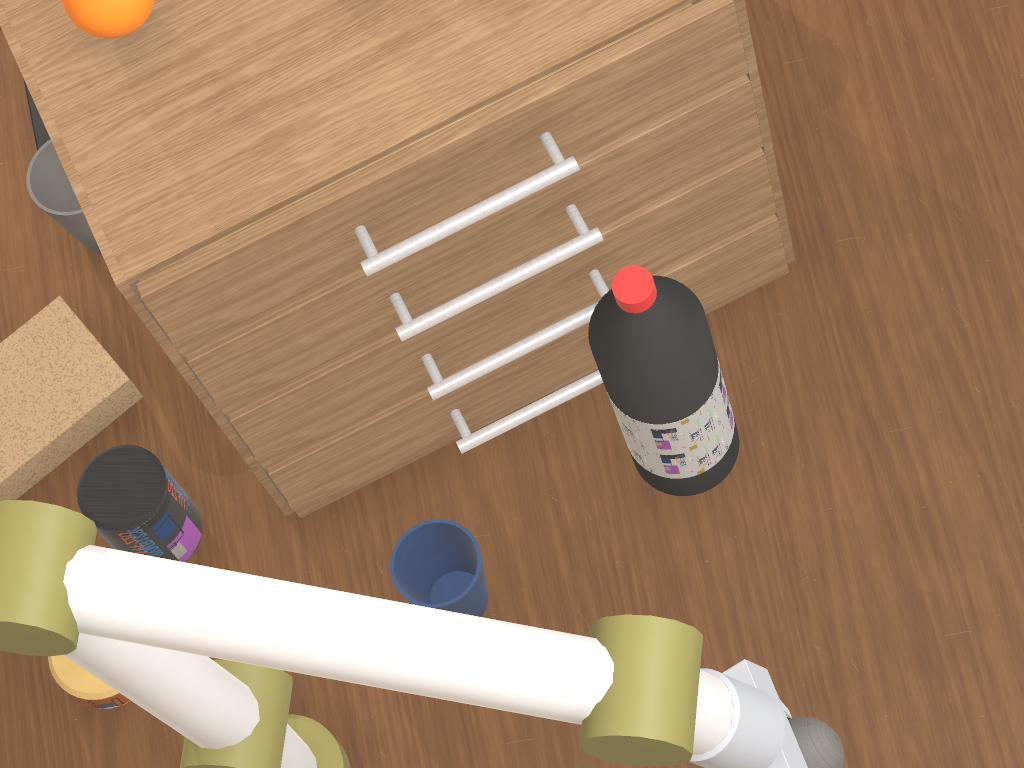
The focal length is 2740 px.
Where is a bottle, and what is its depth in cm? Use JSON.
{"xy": [664, 382], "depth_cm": 199.4}
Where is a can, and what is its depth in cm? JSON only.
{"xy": [139, 504], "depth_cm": 216.5}
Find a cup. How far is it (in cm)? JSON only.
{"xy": [440, 568], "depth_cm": 220.0}
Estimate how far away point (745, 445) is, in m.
2.212
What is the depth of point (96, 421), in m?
2.304
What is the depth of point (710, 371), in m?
2.040
